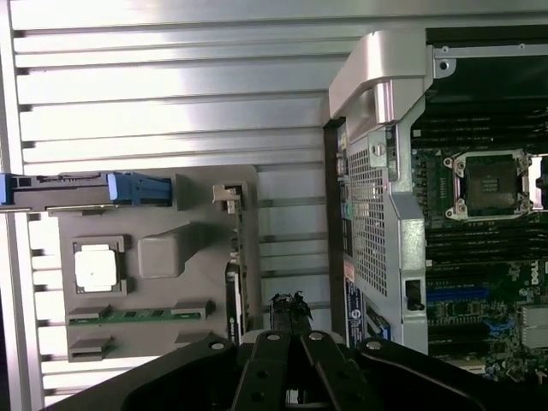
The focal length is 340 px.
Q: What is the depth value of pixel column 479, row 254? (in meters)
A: 0.365 m
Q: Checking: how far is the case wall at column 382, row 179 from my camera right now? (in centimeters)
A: 23.6 cm
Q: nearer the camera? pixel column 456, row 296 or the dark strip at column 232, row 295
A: The dark strip at column 232, row 295
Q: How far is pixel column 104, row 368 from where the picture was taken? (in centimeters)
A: 37.8 cm
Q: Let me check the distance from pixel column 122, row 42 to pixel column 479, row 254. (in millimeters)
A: 455 mm
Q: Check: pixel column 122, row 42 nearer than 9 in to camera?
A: Nope
